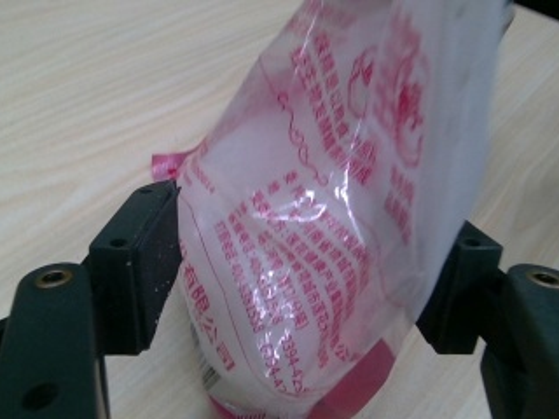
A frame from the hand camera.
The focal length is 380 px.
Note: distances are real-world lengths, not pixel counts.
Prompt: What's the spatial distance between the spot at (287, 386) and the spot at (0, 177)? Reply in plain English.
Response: As the crow flies, the spot at (287, 386) to the spot at (0, 177) is 17.9 cm.

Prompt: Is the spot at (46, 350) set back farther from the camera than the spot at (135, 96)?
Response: No.

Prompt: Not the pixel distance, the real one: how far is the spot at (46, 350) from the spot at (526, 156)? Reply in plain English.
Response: From the spot at (46, 350) to the spot at (526, 156) it is 29.4 cm.

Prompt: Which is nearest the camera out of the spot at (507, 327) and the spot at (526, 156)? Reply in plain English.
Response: Of the spot at (507, 327) and the spot at (526, 156), the one in front from the camera's view is the spot at (507, 327).

